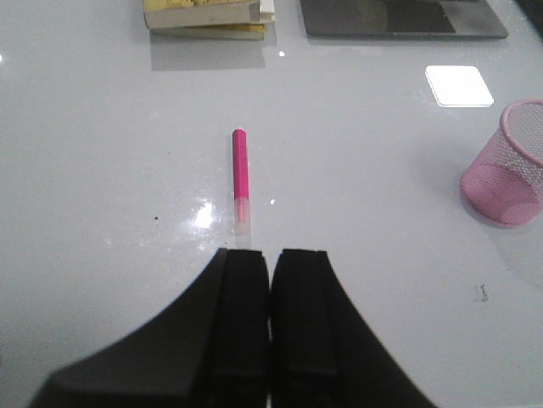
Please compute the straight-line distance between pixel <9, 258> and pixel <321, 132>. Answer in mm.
Approximately 337 millimetres
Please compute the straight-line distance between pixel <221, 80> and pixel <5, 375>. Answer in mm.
Approximately 377 millimetres
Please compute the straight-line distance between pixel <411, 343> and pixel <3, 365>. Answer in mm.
Approximately 323 millimetres
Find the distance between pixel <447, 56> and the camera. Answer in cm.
Approximately 59.0 centimetres
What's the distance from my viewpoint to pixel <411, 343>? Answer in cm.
Approximately 35.1 centimetres
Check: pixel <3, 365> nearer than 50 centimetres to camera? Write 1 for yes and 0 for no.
1
